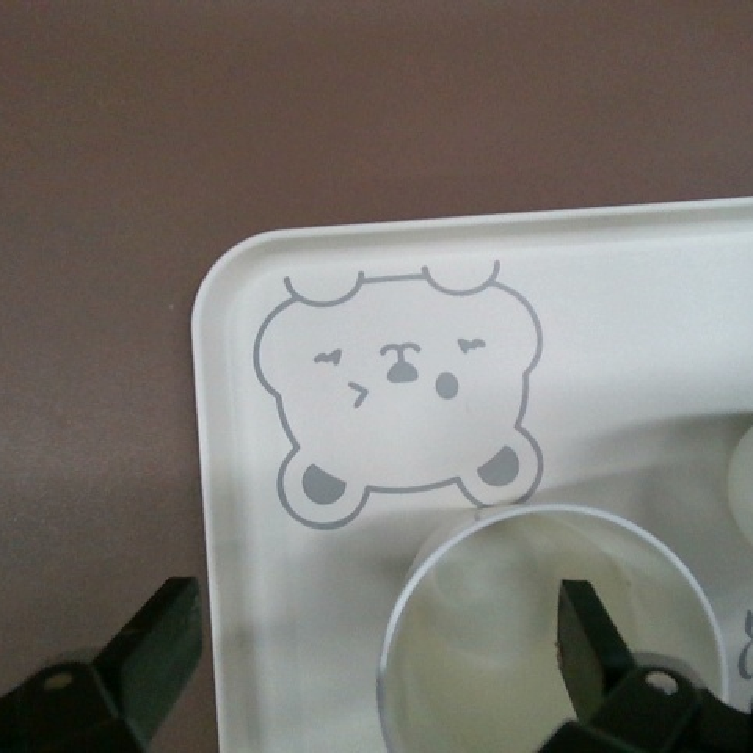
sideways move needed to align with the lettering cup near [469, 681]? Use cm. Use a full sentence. I need to move sideways to line up with the lettering cup near [469, 681], and the move is 2.8cm right.
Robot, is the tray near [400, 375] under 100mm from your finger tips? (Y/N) Y
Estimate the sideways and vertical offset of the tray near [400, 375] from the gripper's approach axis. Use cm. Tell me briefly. Move the gripper 0.4cm right and 6.0cm up.
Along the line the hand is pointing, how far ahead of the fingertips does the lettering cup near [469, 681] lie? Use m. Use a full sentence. Depth-wise, along the approach, the lettering cup near [469, 681] lies in front of the fingers by 0.037m.
